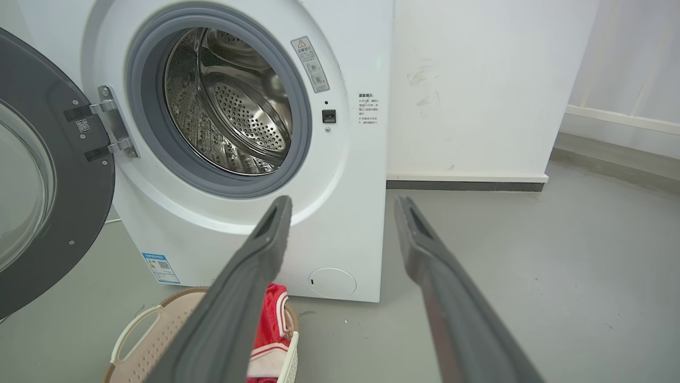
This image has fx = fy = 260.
Estimate the distance from the camera to the washing machine at (350, 223). No need to be exact.
517 millimeters.
Out of the dark skirting at (467, 186) and the surface at (614, 354), which one is the farther away?
The dark skirting at (467, 186).
The surface at (66, 302) or the surface at (405, 351): which one is nearer the camera?
The surface at (405, 351).
